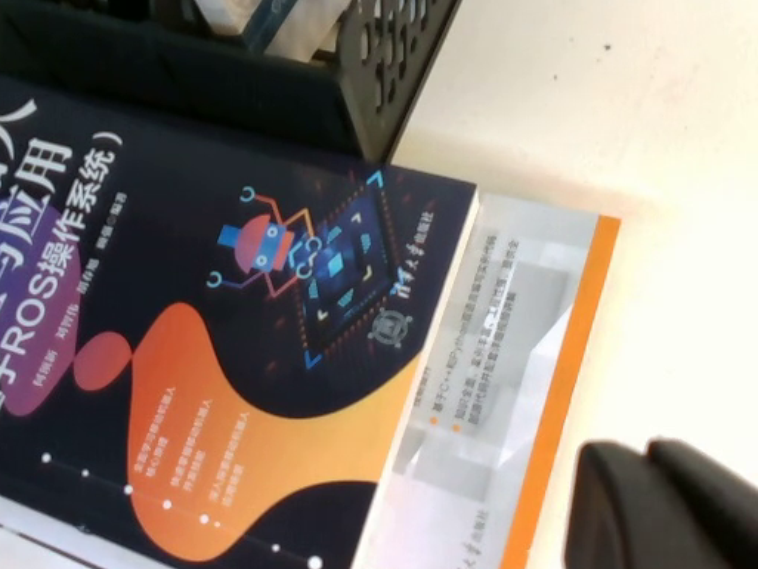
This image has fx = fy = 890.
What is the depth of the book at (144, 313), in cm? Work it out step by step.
Real span ≈ 18.0 cm
Edge pixels: (73, 529), (206, 126)
Apparent span = √((206 - 73)² + (529 - 126)²) = 424 px
Distance = focal length × real span / apparent span = 890 × 18.0 / 424 = 37.8 cm
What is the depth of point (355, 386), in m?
0.343
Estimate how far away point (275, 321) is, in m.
0.362
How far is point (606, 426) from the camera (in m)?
0.345
